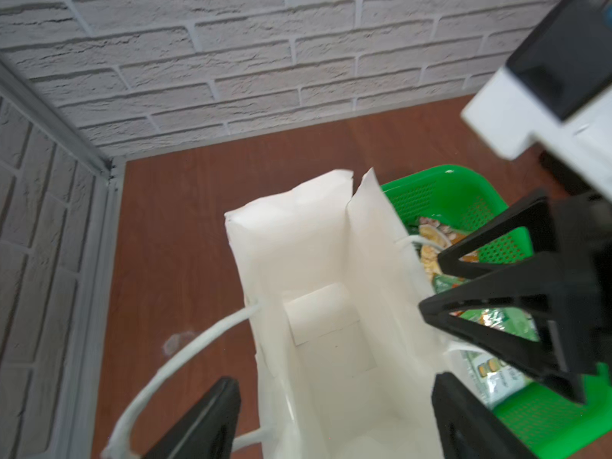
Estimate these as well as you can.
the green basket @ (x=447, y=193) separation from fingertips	417 millimetres
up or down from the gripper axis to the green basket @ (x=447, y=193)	down
